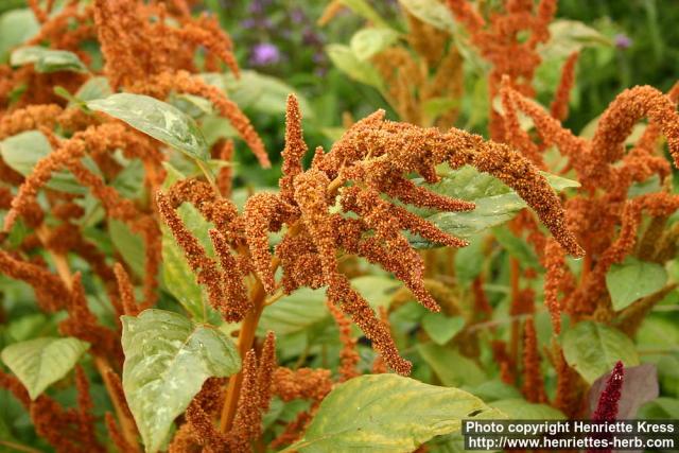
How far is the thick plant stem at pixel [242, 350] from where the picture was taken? 90.4 centimeters.
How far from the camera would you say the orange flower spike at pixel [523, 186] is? 79.2 centimeters.
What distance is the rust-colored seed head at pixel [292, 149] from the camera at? 84.3 centimeters.
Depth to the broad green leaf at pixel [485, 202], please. 87.0 centimeters.
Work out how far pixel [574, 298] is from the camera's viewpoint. 107.5 centimeters.
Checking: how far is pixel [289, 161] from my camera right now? 84.4 centimeters.
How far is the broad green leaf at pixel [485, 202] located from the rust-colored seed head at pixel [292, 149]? 14.4 centimeters.
